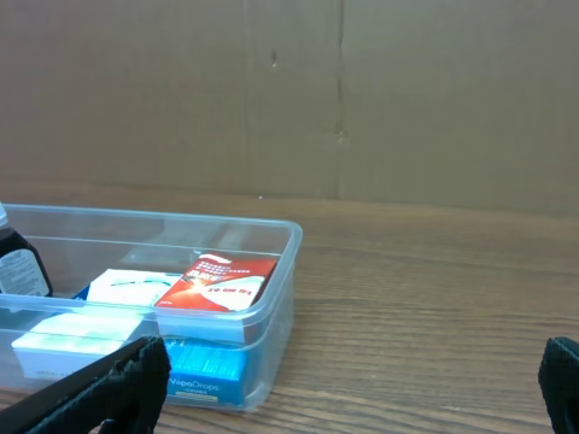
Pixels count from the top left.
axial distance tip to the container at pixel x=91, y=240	0.263 m
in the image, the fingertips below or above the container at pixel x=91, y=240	below
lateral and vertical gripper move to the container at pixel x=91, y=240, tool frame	0.255 m to the left and 0.110 m down
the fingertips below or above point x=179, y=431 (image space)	above
